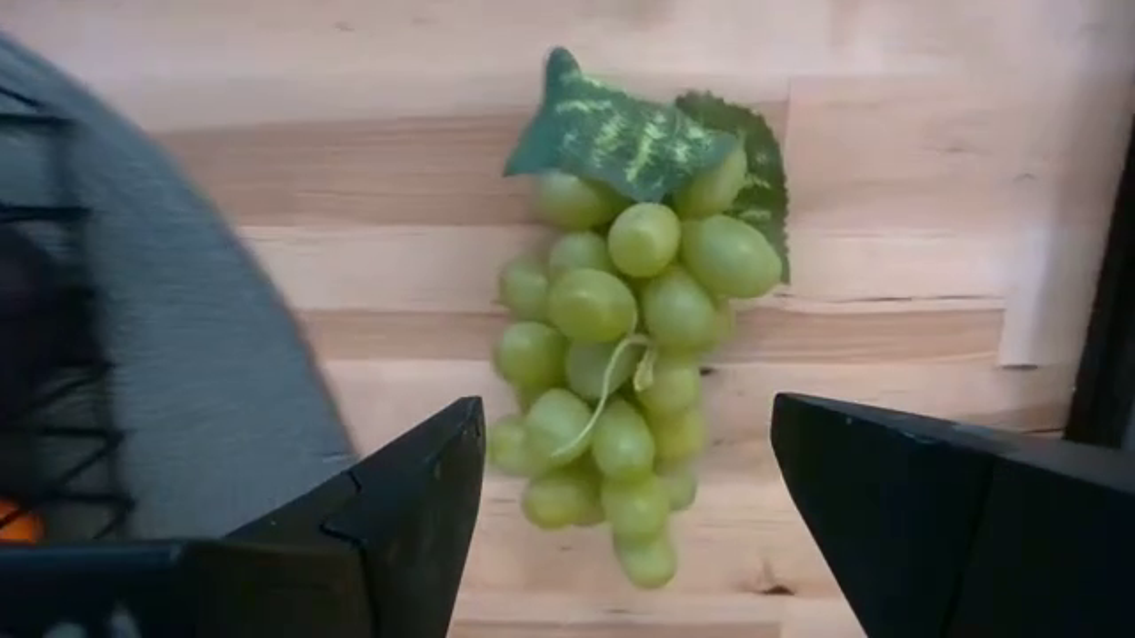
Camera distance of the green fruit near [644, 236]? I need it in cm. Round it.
Its depth is about 13 cm.

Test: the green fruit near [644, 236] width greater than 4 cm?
No

